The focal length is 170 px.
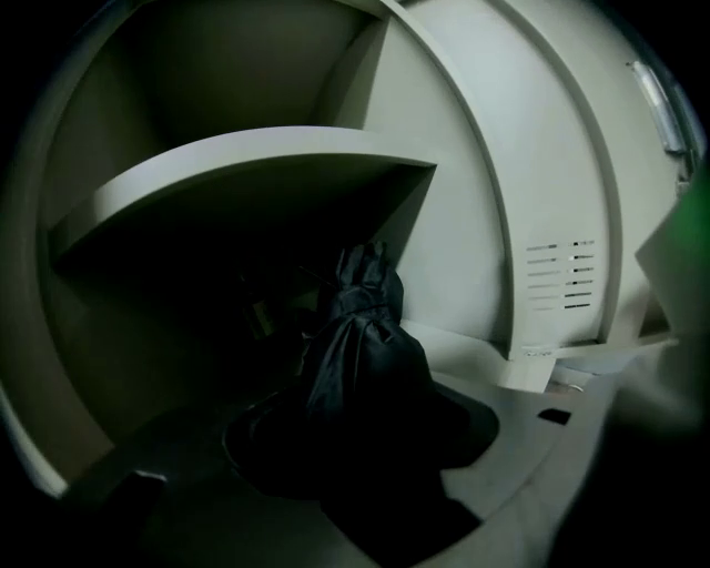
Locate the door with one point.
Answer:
[555,168]

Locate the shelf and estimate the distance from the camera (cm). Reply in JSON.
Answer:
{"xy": [245, 168], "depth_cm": 6.2}

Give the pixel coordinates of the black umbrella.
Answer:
[361, 356]

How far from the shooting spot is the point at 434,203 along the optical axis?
5.89 inches

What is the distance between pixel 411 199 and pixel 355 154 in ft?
0.333

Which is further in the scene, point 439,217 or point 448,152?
point 439,217

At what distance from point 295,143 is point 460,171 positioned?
0.133 metres

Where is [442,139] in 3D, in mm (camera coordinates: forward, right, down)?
(111, 76, -130)

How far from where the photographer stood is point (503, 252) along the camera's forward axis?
113 millimetres

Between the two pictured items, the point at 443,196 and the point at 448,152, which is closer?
the point at 448,152

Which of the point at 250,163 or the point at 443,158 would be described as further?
the point at 443,158

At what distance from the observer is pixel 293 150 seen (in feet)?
0.219

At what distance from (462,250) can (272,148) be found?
0.557 ft

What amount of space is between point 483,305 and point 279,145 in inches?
8.18

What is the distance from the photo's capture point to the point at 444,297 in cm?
18.7

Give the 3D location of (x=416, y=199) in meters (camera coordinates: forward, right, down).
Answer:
(0.162, 0.064, -0.092)

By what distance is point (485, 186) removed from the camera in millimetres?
104

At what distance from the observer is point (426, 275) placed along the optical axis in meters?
0.197

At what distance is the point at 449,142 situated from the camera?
108mm

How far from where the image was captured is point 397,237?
0.682 ft
